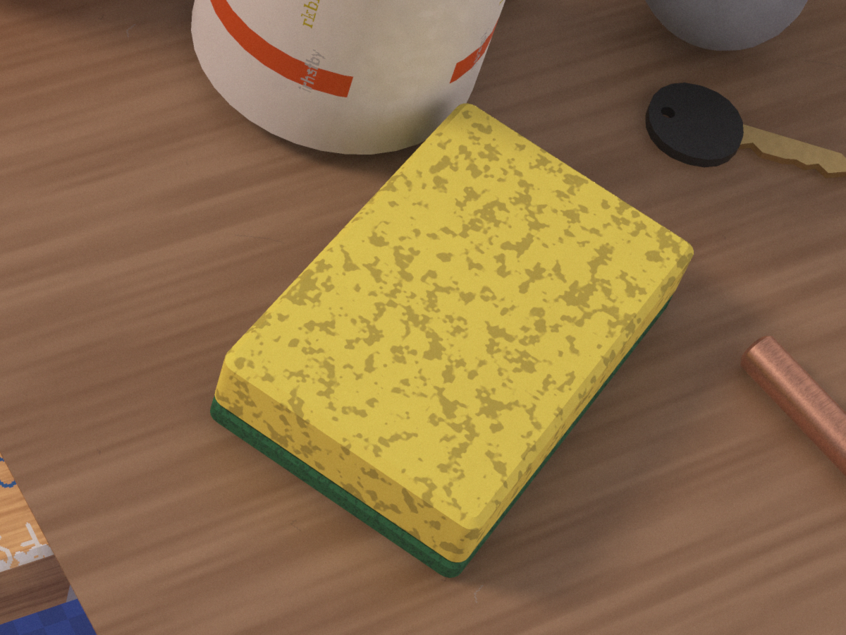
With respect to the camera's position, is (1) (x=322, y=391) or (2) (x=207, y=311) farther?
(2) (x=207, y=311)

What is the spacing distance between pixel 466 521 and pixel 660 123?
0.161 meters

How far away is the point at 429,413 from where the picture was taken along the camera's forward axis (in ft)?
1.895

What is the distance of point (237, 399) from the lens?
58.1 cm

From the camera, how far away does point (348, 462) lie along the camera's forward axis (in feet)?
1.877

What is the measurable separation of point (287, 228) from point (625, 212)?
0.280ft

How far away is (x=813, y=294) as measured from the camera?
0.659m

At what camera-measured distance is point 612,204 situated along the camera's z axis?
0.629 m

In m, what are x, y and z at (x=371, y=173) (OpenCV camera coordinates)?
(-0.013, -0.037, 0.649)

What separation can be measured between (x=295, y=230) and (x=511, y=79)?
0.086m

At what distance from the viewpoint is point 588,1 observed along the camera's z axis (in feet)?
2.314

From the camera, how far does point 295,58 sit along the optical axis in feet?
2.030

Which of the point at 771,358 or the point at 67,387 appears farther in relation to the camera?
the point at 771,358

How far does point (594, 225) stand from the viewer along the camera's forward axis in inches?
24.54

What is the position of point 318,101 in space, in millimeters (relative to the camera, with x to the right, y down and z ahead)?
(-26, -54, 628)

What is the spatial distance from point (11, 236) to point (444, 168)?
10.8 centimetres

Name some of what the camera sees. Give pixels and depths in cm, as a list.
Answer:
- key (723, 132): 68.2 cm
